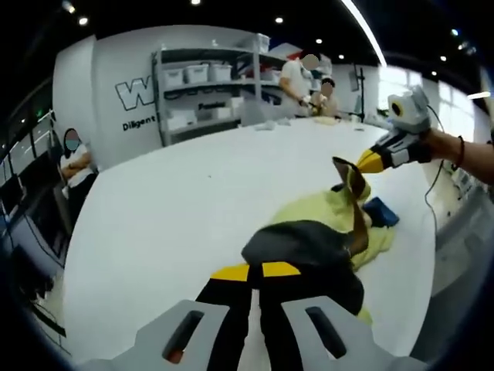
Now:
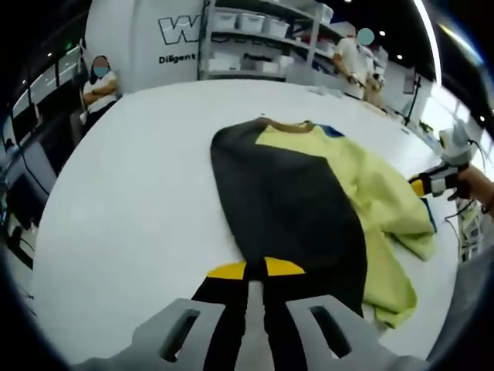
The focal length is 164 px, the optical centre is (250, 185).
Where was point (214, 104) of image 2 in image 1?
[174, 175]
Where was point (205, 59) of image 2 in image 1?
[164, 120]
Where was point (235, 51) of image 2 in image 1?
[189, 104]
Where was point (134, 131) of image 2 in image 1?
[119, 211]
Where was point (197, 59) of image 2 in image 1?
[157, 121]
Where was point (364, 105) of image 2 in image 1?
[314, 121]
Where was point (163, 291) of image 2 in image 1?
[161, 311]
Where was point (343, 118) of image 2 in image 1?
[288, 149]
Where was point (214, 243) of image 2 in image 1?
[185, 279]
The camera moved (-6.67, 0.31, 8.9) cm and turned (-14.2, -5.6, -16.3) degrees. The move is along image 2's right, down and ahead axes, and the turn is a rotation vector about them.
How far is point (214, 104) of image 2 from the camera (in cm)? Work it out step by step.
In image 1: (174, 175)
Lens distortion: too large to triangulate
Depth ≈ 40.0 cm
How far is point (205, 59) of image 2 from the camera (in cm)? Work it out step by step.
In image 1: (164, 120)
Lens distortion: too large to triangulate
Depth ≈ 136.3 cm
